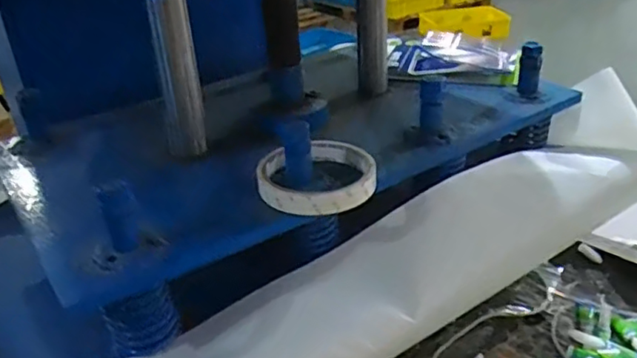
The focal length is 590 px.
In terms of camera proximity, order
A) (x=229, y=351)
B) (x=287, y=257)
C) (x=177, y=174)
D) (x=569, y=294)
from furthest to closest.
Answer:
(x=569, y=294) > (x=177, y=174) > (x=287, y=257) > (x=229, y=351)

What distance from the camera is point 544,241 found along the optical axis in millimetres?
526

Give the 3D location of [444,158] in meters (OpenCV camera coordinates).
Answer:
(0.106, -0.017, 0.498)

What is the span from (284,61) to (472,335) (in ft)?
1.12

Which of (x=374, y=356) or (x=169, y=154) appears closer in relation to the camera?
(x=374, y=356)

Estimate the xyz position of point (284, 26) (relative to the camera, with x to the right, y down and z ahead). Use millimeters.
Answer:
(-29, -129, 505)

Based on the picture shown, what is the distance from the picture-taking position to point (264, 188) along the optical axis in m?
0.43

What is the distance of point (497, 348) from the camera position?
1.965ft

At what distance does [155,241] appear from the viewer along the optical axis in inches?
15.21

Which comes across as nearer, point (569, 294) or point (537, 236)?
point (537, 236)

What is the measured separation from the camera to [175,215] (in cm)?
42.6

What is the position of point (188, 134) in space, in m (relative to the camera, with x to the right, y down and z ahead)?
(-0.108, -0.037, 0.492)

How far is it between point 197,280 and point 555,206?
0.32 m

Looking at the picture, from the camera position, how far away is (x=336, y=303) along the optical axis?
425 mm

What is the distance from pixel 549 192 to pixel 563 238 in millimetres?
50

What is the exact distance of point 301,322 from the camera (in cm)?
41.2

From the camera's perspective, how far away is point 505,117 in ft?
1.77

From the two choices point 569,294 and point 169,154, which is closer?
point 169,154

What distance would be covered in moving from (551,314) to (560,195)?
166mm

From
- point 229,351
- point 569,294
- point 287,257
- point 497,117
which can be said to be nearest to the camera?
point 229,351

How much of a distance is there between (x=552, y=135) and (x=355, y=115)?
206 mm

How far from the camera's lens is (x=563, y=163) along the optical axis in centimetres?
55.9

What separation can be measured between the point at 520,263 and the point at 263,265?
0.23m
